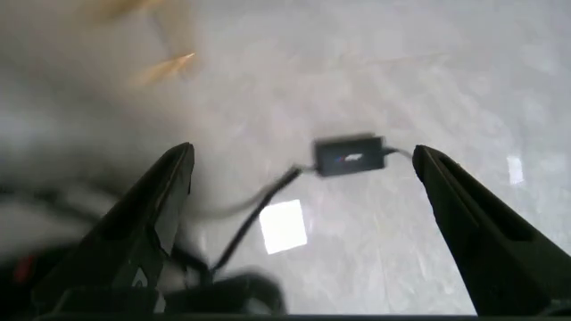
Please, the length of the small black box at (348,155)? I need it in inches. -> 8.3 in
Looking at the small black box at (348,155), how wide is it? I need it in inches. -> 4.3 in
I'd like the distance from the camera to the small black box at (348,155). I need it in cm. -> 85.5 cm
